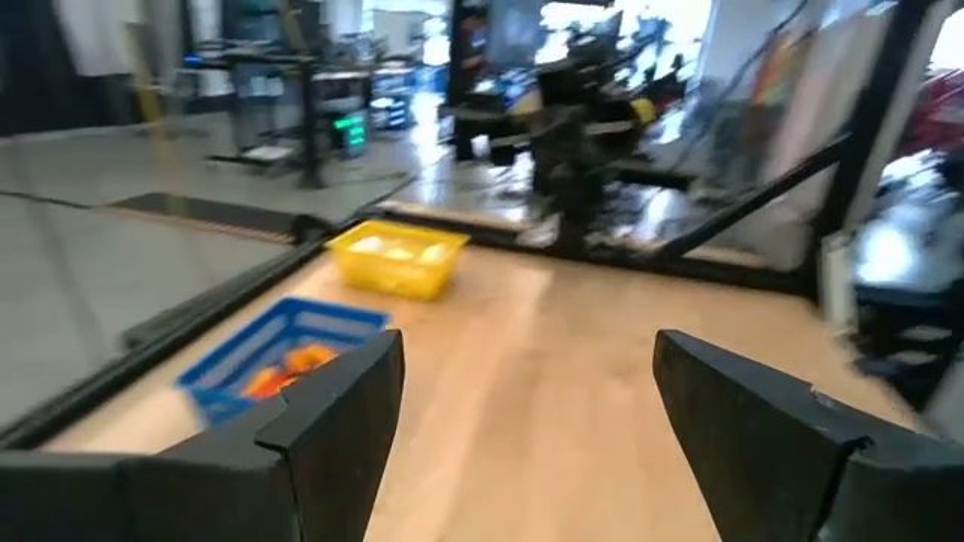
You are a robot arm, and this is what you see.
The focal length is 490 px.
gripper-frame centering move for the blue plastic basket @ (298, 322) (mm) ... left: 194, down: 150
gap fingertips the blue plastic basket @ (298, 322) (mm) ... 416
